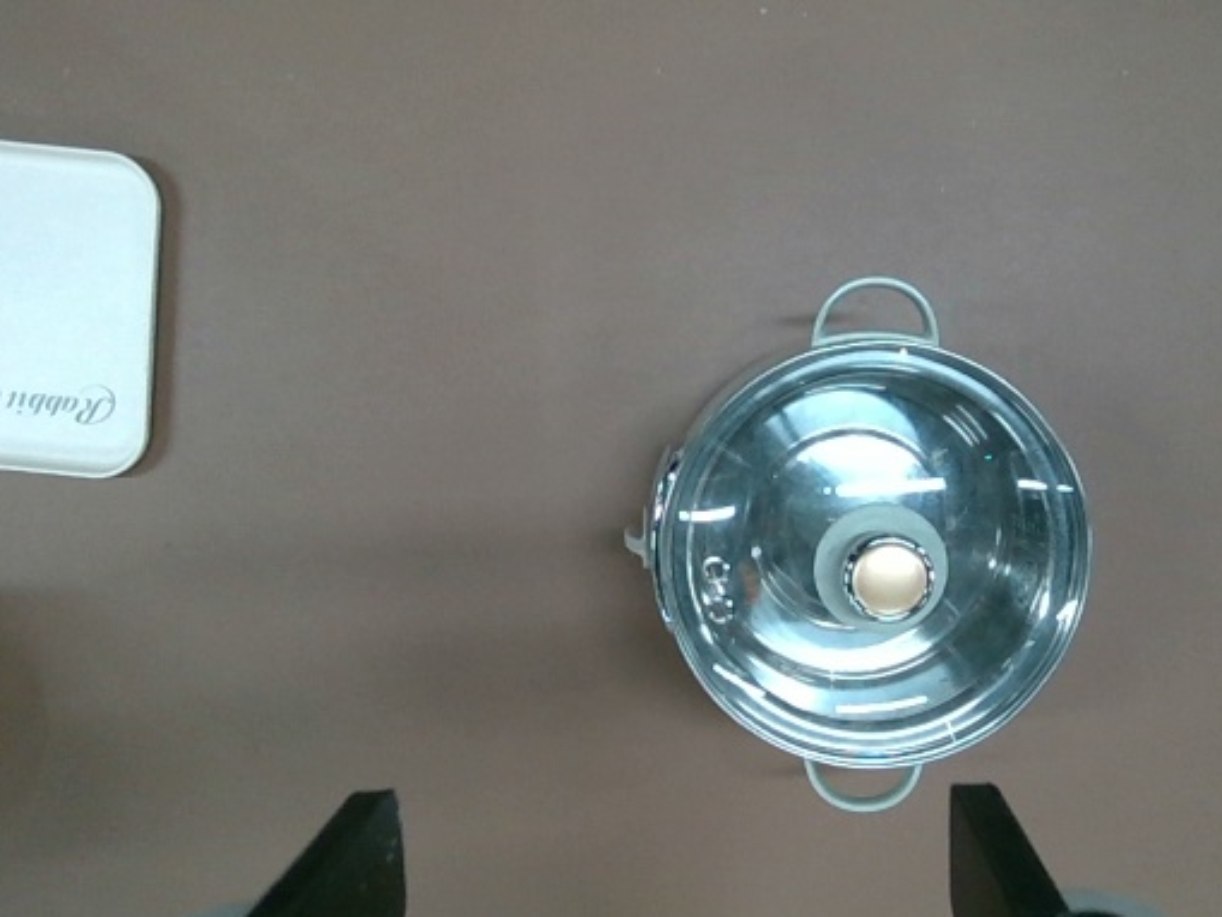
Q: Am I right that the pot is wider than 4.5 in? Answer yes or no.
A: yes
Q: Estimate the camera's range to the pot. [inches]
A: approx. 18.3 in
